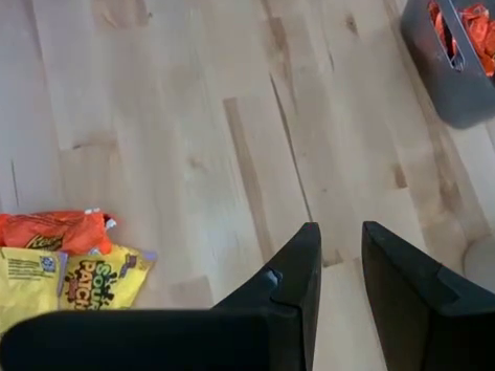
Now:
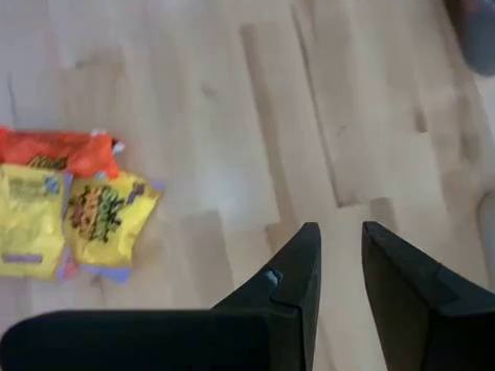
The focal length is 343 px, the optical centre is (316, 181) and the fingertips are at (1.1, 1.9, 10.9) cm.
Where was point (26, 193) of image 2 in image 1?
[24, 273]
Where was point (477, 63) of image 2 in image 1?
[450, 117]
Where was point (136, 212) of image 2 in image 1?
[128, 284]
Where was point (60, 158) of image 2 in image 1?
[56, 238]
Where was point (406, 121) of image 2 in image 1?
[386, 178]
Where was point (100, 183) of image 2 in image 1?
[94, 259]
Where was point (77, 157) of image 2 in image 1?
[73, 235]
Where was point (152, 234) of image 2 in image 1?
[144, 305]
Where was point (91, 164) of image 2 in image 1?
[85, 240]
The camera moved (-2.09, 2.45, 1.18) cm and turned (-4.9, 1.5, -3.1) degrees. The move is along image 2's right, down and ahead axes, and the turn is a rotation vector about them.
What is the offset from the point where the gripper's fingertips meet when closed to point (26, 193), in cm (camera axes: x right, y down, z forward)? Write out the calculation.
Match in image 1: (24, 273)
Lens distortion: small
Corrected for the turn = (24, 273) rotated by (4.9, -1.5, 3.1) degrees = (10, 228)
Disparity in y = 228 - 193 = 35 px
Pixels from centre = 228 - 181 = 47 px
Depth = (focal length × move down - pixels from centre × move ahead) / disparity = (343 × 2.45 - 47 × 1.18) / 35 = (840.35 - 55.46) / 35 = 784.89 / 35 = 22.4 cm
Right of the camera ≈ -19.2 cm
Down from the camera ≈ 0.8 cm
From the fingertips = (right, down, depth) - fingertips = (-19.2, 0.8, 22.4) - (1.1, 1.9, 10.9) = (-20.3, -1.1, 11.5) cm
Between the fingers? no
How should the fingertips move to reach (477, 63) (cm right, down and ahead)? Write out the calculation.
Match in image 1: (450, 117)
Lens distortion: small
Corrected for the turn = (450, 117) rotated by (4.9, -1.5, 3.1) degrees = (446, 94)
Disparity in x = 446 - 477 = -31 px
Pixels from centre = 446 - 316 = 130 px
Depth = (focal length × move right - pixels from centre × move ahead) / disparity = (343 × (-2.09) - 130 × 1.18) / (-31) = (-716.87 - 153.4) / (-31) = -870.27 / (-31) = 28.1 cm
Right of the camera ≈ 13.4 cm
Down from the camera ≈ -9.8 cm
From the fingertips = (right, down, depth) - fingertips = (13.4, -9.8, 28.1) - (1.1, 1.9, 10.9) = (12.3, -11.7, 17.2) cm
Between the fingers? no
